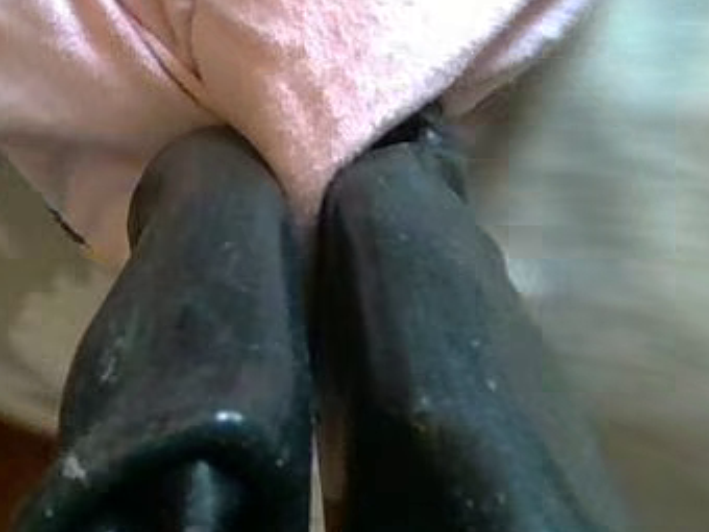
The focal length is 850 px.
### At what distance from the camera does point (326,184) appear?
7.8 centimeters.

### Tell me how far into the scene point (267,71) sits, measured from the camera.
7.7 centimeters.

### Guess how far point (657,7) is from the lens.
11.2 centimeters.

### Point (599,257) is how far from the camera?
11.7 centimeters.

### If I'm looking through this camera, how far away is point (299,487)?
6.2 centimeters.

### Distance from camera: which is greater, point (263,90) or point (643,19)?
Point (643,19).

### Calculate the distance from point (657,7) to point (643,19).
0.3 centimeters.

